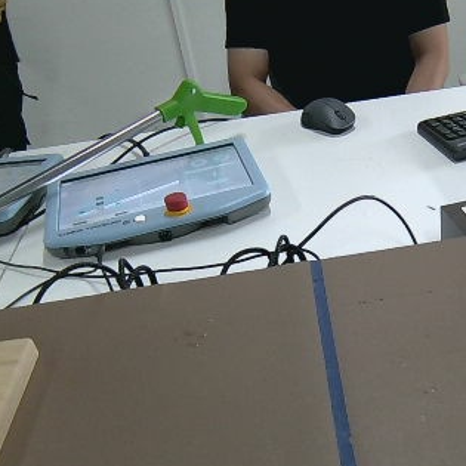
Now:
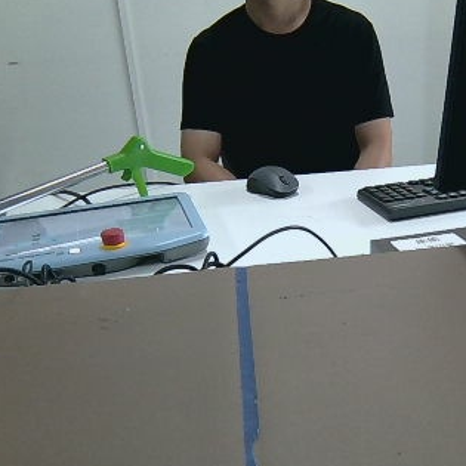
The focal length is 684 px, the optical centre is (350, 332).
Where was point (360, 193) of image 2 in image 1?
[420, 126]
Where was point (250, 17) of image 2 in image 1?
out of view
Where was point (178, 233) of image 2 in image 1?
[239, 191]
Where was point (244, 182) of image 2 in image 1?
[298, 115]
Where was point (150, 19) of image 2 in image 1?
out of view
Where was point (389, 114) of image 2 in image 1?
[446, 19]
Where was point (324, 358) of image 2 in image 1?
[412, 383]
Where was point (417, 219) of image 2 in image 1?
out of view
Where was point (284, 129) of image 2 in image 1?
[334, 42]
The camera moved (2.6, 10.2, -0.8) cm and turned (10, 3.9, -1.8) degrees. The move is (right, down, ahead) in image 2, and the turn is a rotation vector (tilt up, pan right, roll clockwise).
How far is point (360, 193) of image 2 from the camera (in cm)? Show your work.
Match in image 1: (420, 126)
Lens distortion: small
Without the rotation = (420, 126) rotated by (-10, -3.9, 1.8) degrees = (376, 253)
Disparity in y = 253 - 193 = 60 px
Pixels from centre = 253 - 332 = -79 px
Depth = (focal length × move down - pixels from centre × move ahead) / disparity = (684 × 10.2 - (-79) × (-0.8)) / 60 = (6976.8 - 63.2) / 60 = 6913.6 / 60 = 115.2 cm
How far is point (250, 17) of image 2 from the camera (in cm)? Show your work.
Match in image 1: out of view, so can't triangulate
Depth by eye ≈ 154.1 cm
